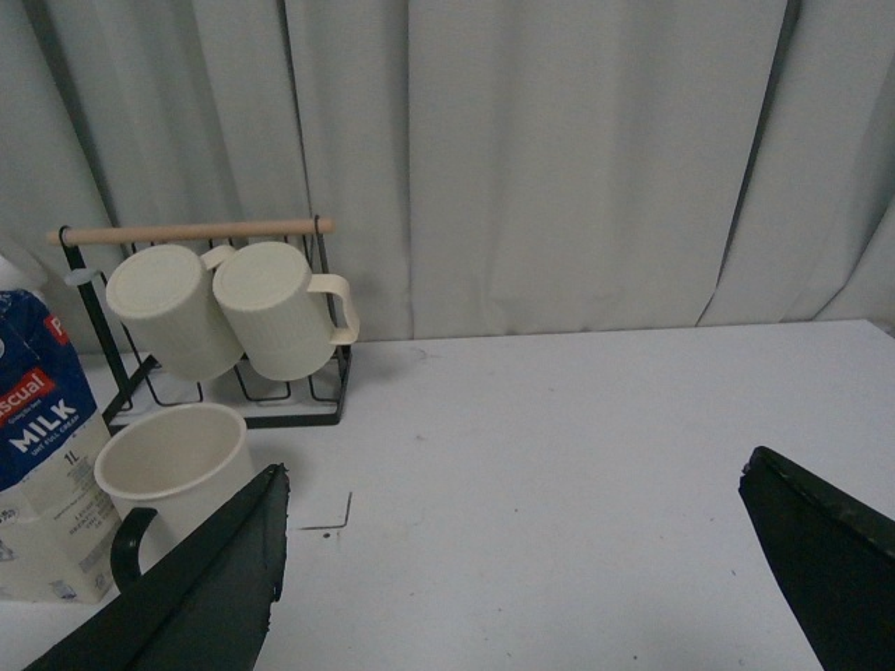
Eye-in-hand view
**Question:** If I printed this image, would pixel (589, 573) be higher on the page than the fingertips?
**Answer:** No.

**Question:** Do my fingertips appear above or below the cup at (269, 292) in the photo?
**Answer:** The fingertips appear below the cup at (269, 292) in the photo.

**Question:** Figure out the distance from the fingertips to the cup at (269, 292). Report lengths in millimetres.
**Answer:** Estimated at 364 millimetres.

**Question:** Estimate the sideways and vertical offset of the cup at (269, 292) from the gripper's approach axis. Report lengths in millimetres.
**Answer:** The gripper should go 147 millimetres left and 112 millimetres down.

